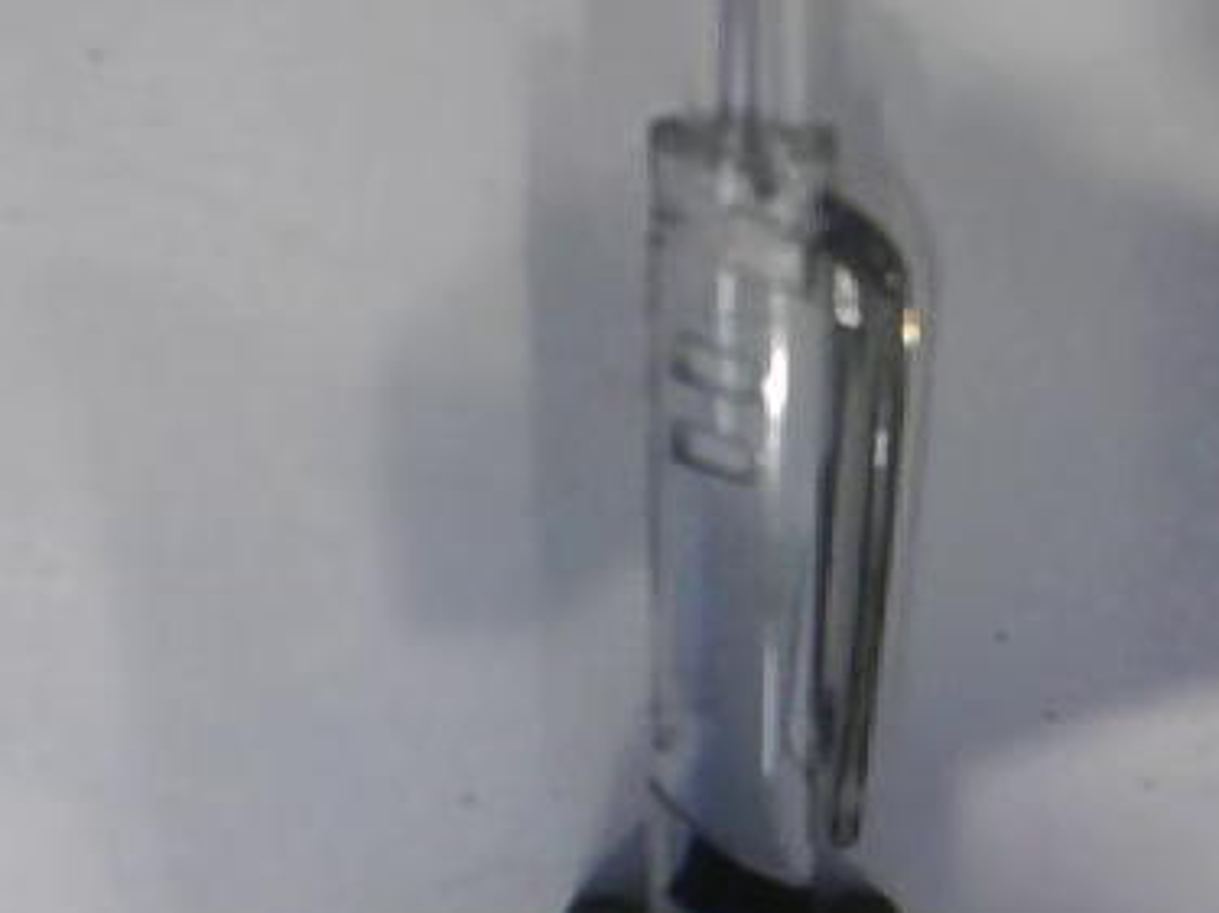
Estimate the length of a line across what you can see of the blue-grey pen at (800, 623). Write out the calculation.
Real size ≈ 1.5 cm
Endpoints: (655, 623), (883, 624)
Apparent size = √((883 - 655)² + (624 - 623)²) = 228 px
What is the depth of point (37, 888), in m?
0.117
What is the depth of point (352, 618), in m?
0.108
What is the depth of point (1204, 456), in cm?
10.3
